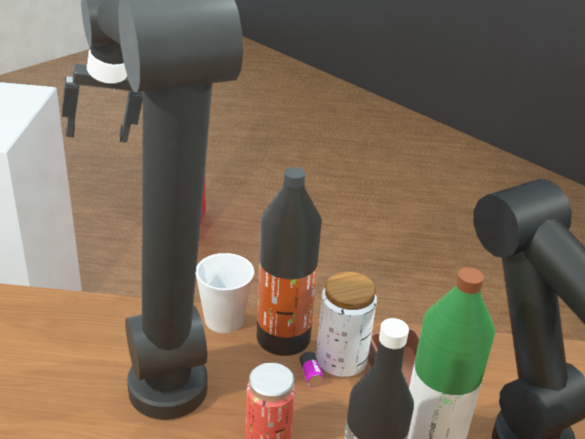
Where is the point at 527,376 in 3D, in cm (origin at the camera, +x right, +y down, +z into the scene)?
(31.0, 20.7, 103.4)

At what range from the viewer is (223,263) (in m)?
1.28

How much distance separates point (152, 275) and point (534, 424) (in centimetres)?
53.1

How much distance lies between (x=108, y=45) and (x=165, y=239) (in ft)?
1.64

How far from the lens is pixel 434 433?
1.02 m

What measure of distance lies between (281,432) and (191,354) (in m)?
0.16

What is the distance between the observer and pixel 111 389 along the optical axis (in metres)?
1.16

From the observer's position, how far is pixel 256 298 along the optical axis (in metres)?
2.68

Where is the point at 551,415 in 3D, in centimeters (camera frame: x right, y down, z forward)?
(33.4, 25.3, 101.2)

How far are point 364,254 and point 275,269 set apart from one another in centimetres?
180.7

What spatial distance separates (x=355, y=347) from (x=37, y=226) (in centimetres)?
131.3

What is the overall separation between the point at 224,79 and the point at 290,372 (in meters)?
0.46

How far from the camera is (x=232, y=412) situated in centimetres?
113.4

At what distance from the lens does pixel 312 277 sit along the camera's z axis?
45.94 inches

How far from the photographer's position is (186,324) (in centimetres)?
103.8

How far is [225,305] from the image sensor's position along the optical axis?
1223 mm

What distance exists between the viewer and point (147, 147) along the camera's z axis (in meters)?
0.81

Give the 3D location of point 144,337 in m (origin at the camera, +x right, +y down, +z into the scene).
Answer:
(-0.199, 0.159, 1.054)
